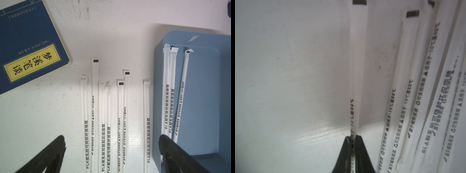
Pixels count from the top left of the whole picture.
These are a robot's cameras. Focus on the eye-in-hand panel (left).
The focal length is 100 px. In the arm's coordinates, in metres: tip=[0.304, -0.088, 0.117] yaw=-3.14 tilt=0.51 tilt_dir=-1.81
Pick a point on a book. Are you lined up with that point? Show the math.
Book: at (15, 37)
Going straight down, the gripper lands at: (107, 112)
Error right in the picture ≈ -0.167 m
Error up in the picture ≈ 0.133 m
Picture right, in the arm's axes = (cos(yaw), sin(yaw)) = (cos(-3.14), sin(-3.14)) = (-1.000, -0.002)
Picture up, in the arm's axes = (-sin(yaw), cos(yaw)) = (0.002, -1.000)
Move = error right × picture right + error up × picture up = -0.167 × (-1.000, -0.002) + 0.133 × (0.002, -1.000) = (0.167, -0.133) m
Goal = tip + move = (0.304, -0.088) + (0.167, -0.133) = (0.471, -0.221) m
Length of the move = √(0.167² + (-0.133)²) = 0.213 m
Lined up (within 0.02 m)? 0.213 ≥ 0.02, so no
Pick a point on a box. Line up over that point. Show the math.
Box: at (202, 104)
Going straight down, the gripper lands at: (107, 112)
Error right in the picture ≈ 0.221 m
Error up in the picture ≈ 0.011 m
Picture right, in the arm's axes = (cos(yaw), sin(yaw)) = (cos(-3.14), sin(-3.14)) = (-1.000, -0.002)
Picture up, in the arm's axes = (-sin(yaw), cos(yaw)) = (0.002, -1.000)
Move = error right × picture right + error up × picture up = 0.221 × (-1.000, -0.002) + 0.011 × (0.002, -1.000) = (-0.221, -0.011) m
Goal = tip + move = (0.304, -0.088) + (-0.221, -0.011) = (0.083, -0.099) m
Length of the move = √((-0.221)² + (-0.011)²) = 0.221 m
Already lined up (within 0.02 m)? 0.221 ≥ 0.02, so no
